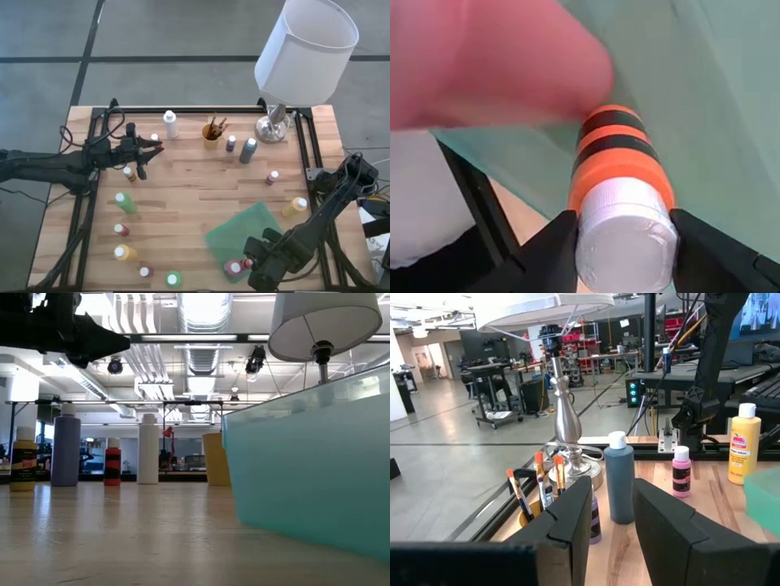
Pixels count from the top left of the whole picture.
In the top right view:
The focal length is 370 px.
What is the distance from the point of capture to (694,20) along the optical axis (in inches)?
7.17

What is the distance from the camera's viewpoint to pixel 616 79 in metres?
0.19

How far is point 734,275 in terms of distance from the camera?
0.07 meters

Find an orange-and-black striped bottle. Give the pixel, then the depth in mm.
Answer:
[618,180], 101 mm

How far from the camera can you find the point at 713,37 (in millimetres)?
180

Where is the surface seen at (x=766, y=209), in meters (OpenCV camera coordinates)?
(0.091, 0.031, 0.179)

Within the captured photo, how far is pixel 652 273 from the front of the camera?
0.09 meters

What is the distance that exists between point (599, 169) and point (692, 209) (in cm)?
10.0

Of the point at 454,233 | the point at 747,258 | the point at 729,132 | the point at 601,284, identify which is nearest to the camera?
the point at 747,258

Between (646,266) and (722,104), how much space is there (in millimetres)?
117

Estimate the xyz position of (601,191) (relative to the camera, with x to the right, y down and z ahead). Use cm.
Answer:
(0.4, 1.2, 9.9)

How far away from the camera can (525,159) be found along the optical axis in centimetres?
21.0

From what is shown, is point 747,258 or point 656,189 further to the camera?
point 656,189

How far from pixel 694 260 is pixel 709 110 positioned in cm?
11.6

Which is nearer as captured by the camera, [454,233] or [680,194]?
[680,194]

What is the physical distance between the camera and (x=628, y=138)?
0.13 meters

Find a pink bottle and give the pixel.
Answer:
(473, 62)

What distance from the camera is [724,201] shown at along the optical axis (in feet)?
0.60

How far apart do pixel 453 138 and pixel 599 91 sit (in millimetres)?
100
